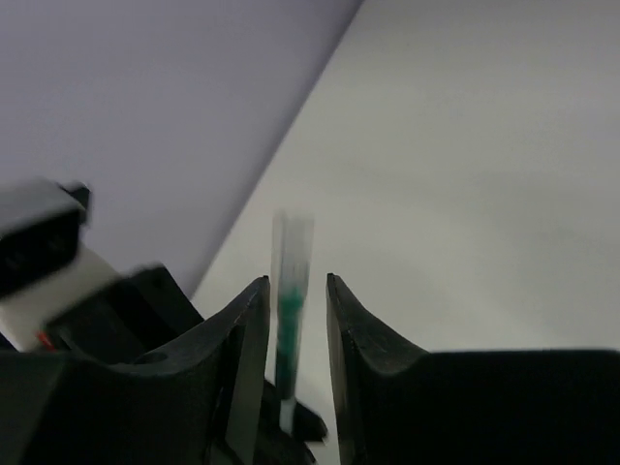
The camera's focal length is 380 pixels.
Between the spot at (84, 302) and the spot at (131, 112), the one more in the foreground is the spot at (84, 302).
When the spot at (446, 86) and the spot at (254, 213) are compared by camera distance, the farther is the spot at (254, 213).
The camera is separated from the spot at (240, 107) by 641 mm.
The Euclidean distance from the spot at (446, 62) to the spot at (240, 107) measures 331 mm.
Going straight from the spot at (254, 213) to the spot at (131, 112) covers 243 mm.
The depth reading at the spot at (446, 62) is 476 mm.
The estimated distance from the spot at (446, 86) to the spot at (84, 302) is 442 mm.
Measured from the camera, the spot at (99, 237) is 598 mm away.
